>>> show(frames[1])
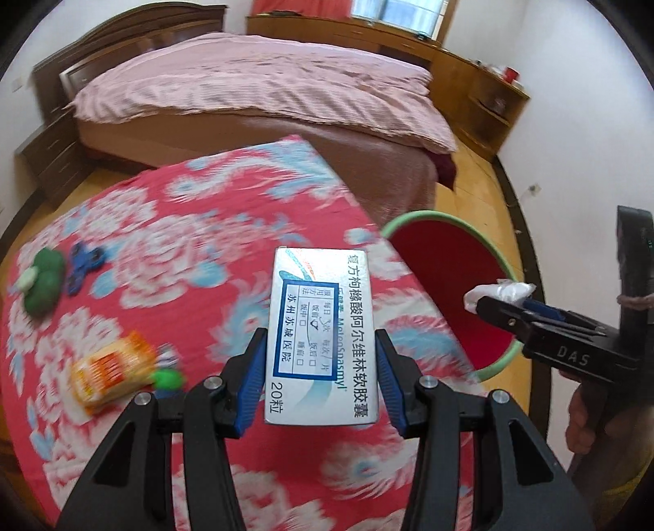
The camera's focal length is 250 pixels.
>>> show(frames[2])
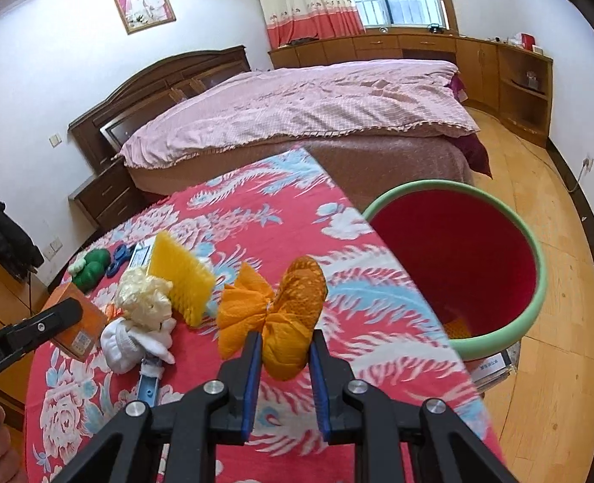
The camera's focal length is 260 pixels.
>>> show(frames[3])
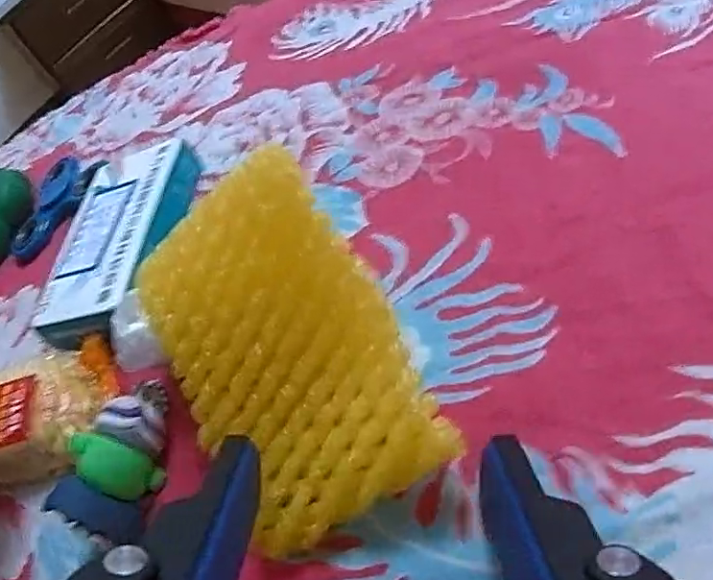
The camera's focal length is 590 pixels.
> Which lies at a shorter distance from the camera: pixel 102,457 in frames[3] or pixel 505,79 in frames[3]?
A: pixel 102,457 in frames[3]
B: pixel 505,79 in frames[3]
A
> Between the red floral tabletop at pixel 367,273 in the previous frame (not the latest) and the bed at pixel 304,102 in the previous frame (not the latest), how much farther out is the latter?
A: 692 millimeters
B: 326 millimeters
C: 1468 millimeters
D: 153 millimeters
A
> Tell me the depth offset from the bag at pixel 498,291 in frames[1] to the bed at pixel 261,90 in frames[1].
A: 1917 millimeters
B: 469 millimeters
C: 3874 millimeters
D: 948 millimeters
B
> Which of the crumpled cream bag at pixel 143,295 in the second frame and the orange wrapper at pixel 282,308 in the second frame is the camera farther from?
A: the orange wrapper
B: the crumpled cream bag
B
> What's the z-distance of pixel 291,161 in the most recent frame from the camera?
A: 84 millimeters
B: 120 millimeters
B
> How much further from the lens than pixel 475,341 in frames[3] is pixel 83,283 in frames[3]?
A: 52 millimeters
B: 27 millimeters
A
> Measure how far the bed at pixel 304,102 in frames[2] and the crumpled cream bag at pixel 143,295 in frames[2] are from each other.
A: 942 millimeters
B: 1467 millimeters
A
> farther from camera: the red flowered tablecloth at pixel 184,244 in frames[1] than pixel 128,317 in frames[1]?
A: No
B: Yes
B
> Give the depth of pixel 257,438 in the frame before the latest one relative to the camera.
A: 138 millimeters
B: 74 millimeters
A
